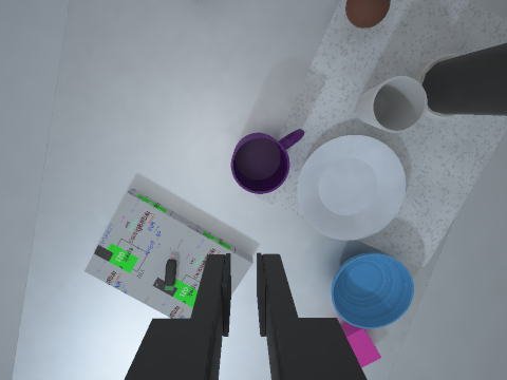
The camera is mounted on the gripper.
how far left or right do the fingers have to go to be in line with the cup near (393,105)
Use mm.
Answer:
Probably 217 millimetres right.
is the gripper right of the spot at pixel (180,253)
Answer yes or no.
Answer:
yes
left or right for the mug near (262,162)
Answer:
Right, I think.
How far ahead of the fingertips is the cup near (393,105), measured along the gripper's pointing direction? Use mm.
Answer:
I'd say 345 millimetres.
